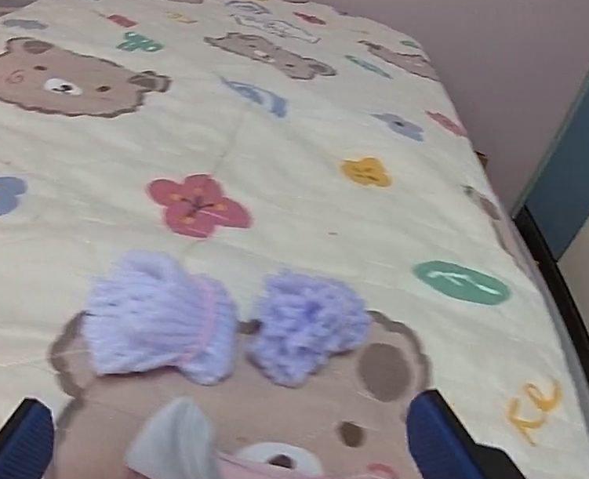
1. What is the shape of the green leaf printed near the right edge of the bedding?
The green leaf is oval.
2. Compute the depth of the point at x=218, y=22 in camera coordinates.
35.8 in, roughly.
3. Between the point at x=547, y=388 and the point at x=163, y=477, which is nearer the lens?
The point at x=163, y=477 is nearer the lens.
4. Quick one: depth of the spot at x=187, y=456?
I'd say 7.6 in.
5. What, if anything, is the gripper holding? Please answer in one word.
Nothing
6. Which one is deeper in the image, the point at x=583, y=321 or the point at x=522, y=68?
The point at x=522, y=68 is deeper.
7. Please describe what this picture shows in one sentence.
Two fluffy light purple bundles and a partly visible pale grey and pink item lie on cream bedding printed with bears, flowers and leaves, with the dark jaws of a gripper at the bottom corners.
